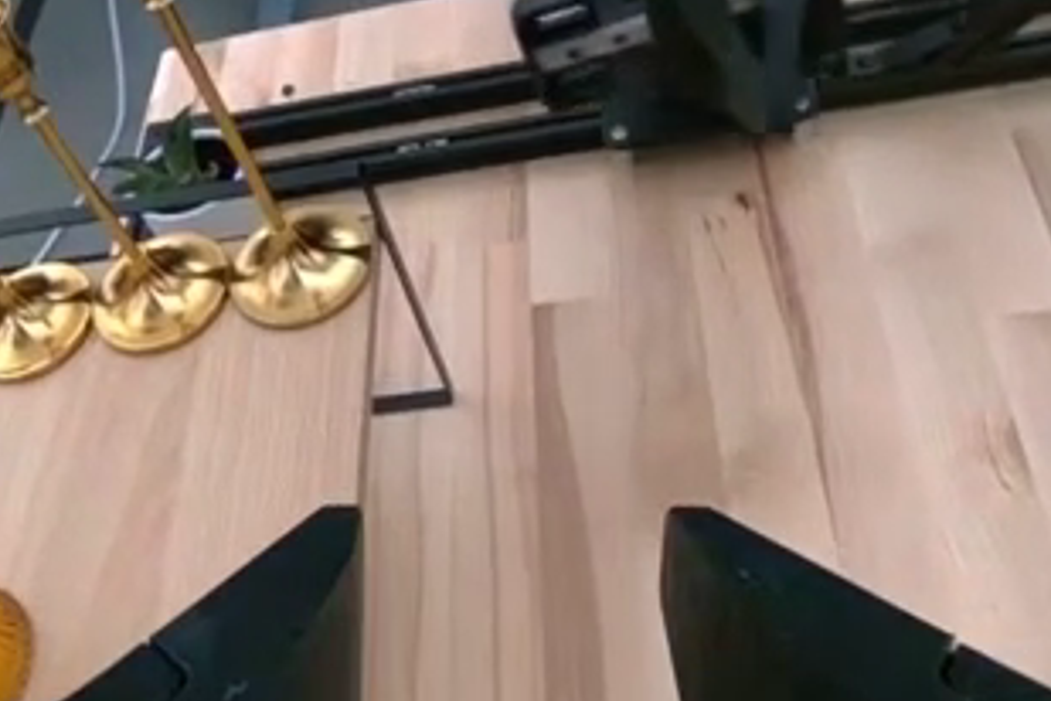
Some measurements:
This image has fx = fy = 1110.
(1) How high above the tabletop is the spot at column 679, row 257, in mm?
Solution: 0 millimeters
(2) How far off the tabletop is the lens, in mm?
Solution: 500 millimeters
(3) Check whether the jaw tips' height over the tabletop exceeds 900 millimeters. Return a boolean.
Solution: false
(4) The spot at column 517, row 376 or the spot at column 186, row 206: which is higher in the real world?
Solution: the spot at column 186, row 206
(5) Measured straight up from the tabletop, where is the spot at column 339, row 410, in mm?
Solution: 145 millimeters
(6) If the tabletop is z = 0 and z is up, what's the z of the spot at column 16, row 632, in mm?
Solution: 150 millimeters
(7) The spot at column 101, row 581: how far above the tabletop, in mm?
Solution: 146 millimeters
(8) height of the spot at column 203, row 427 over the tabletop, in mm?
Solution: 146 millimeters
